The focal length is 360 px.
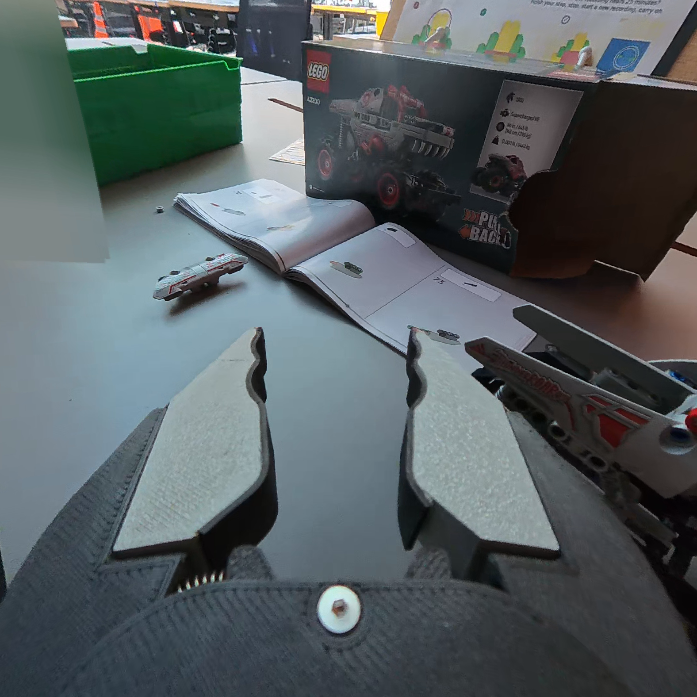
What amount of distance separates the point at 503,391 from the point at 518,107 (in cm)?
23.0

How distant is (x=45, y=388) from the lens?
0.216 meters

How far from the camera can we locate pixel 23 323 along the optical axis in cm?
25.7

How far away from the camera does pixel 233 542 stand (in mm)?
65

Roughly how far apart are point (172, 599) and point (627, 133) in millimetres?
355

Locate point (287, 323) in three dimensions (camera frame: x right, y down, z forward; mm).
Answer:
(-48, -18, 273)

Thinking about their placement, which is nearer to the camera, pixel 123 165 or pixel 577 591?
pixel 577 591

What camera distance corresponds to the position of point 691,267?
14.38 inches

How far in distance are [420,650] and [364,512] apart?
136 millimetres

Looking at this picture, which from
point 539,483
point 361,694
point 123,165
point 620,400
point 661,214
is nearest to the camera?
point 361,694

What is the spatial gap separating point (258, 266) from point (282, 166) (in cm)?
26.0

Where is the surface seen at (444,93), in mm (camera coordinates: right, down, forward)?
(74, -200, 295)

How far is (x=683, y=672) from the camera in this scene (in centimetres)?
4.7

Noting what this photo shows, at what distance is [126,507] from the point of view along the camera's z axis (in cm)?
6.4

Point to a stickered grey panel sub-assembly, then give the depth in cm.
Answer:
(200, 275), 28.7 cm

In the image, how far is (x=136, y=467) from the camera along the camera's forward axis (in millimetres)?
73

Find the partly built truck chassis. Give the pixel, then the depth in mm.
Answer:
(630, 427), 124 mm

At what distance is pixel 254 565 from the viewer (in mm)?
56

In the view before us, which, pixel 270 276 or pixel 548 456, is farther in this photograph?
pixel 270 276
